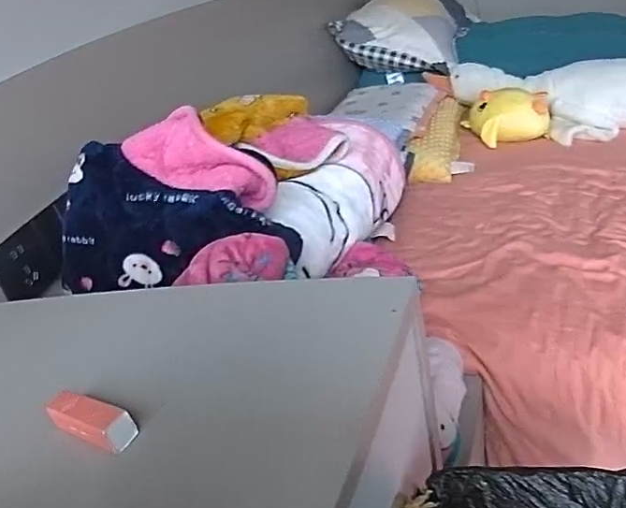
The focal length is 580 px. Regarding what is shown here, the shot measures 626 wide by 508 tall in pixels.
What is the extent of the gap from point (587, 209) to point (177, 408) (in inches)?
36.14

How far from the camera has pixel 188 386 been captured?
333mm

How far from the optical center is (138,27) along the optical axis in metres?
0.889

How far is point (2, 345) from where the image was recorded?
45.8 cm

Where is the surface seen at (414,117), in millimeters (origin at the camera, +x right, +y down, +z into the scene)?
(251, -343, 1380)

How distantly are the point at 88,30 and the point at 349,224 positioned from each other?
488 mm

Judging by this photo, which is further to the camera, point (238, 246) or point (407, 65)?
point (407, 65)

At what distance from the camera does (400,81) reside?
1802 millimetres

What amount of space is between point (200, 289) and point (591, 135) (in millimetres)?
1188

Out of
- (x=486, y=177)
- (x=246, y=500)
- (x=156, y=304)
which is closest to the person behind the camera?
(x=246, y=500)

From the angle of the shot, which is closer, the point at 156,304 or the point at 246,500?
the point at 246,500

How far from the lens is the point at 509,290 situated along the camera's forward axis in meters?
0.812

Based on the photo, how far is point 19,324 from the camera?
1.590ft

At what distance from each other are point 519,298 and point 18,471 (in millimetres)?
689

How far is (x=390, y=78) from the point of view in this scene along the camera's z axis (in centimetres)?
182.1

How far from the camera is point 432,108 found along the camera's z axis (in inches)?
58.20

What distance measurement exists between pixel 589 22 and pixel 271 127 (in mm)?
1313

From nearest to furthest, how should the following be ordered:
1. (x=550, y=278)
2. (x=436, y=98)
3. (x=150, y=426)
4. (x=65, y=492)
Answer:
1. (x=65, y=492)
2. (x=150, y=426)
3. (x=550, y=278)
4. (x=436, y=98)

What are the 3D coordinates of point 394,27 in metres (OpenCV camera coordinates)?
(0.263, -0.725, 1.710)

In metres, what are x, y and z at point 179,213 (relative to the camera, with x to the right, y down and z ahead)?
(-0.139, -0.045, 0.598)

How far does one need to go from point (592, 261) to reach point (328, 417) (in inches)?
28.13

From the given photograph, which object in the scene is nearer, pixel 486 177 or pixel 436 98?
pixel 486 177

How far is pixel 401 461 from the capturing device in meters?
0.334
